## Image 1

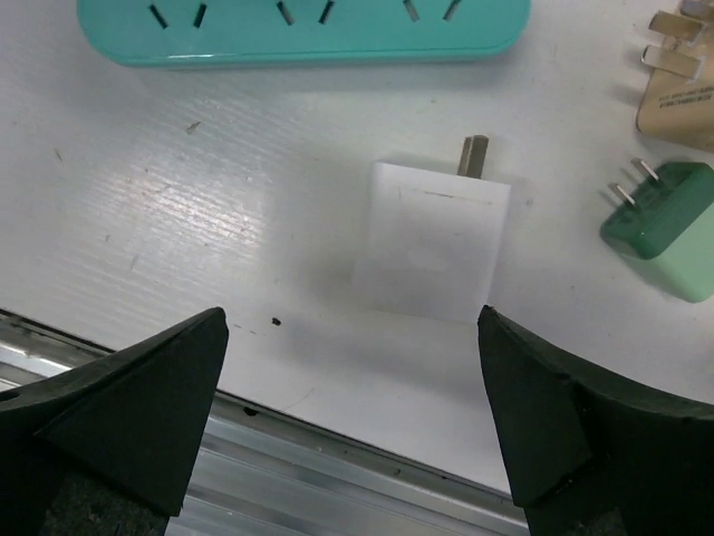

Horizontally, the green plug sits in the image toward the right.
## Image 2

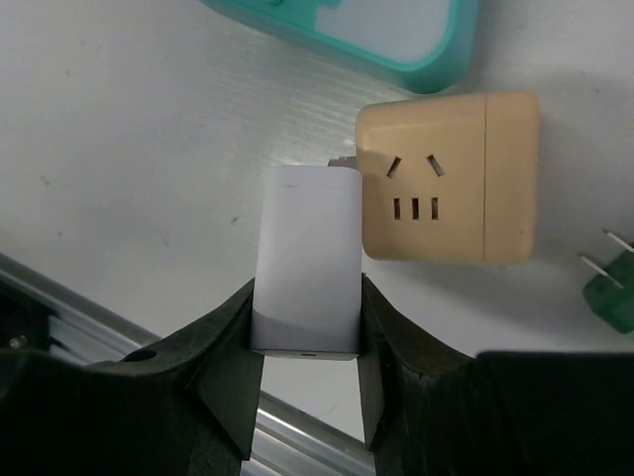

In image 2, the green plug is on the right.
